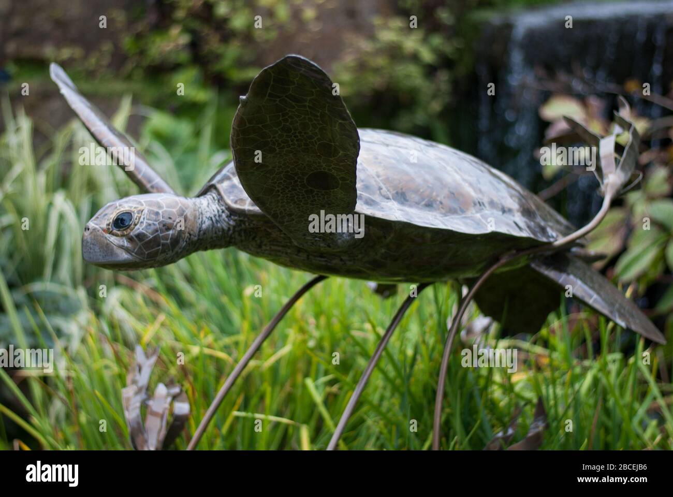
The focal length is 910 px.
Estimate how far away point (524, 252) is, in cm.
104.9
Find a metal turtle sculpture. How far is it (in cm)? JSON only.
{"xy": [347, 210], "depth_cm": 91.6}
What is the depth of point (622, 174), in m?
1.063
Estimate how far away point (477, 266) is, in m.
1.058
